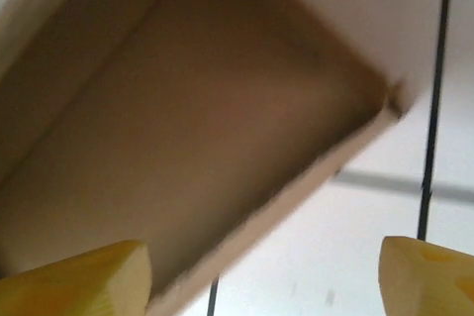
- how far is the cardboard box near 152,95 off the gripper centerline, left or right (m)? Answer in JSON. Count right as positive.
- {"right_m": -0.066}
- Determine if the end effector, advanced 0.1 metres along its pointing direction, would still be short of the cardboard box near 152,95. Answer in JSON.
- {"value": true}
